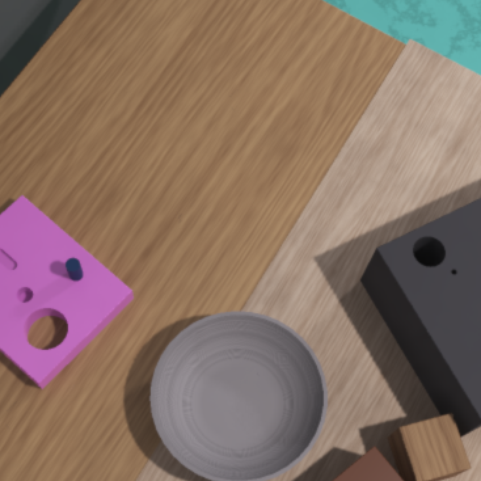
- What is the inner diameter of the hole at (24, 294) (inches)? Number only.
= 0.5
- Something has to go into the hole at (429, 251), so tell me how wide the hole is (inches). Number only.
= 1.0
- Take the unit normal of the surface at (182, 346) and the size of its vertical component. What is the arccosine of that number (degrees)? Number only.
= 54
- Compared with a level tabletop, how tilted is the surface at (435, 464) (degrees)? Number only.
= 0
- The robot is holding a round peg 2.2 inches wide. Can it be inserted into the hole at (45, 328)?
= No
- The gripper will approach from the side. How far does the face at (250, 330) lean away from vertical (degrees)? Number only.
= 40
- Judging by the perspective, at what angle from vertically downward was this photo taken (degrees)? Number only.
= 24
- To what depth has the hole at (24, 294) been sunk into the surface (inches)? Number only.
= 0.4
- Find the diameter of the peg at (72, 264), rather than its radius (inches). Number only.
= 0.4
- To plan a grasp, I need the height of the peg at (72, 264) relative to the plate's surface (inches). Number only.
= 0.8
